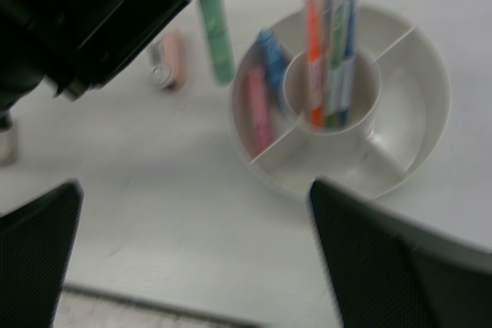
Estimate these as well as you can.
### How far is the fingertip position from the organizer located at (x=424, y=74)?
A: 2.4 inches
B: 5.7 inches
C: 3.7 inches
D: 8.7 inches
D

